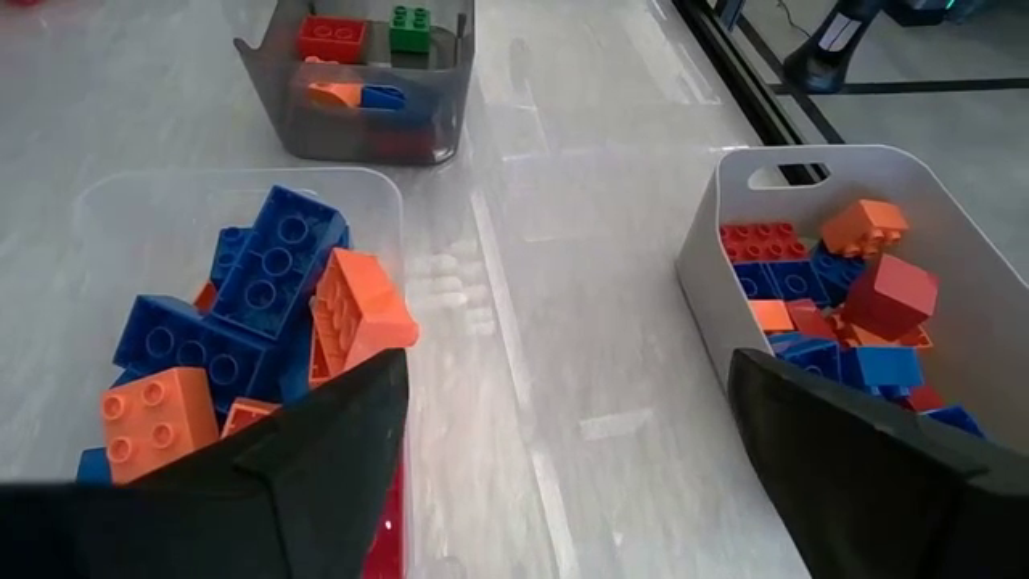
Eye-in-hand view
**Question:** Drag the orange block seen at (155, 410) horizontally toward the nearest side edge of the frame. Which of its sides is at the front, right or left?
**Answer:** Left.

**Question:** If this shot were displayed unmirrored, unlike a selfie preview, is the red block seen at (891, 298) on the right or left of the orange block seen at (155, 410)?
**Answer:** Right.

**Question:** If a cover slid in from the right edge of the image, would the red block seen at (891, 298) be hidden after or before the blue block seen at (298, 232)?
**Answer:** Before.

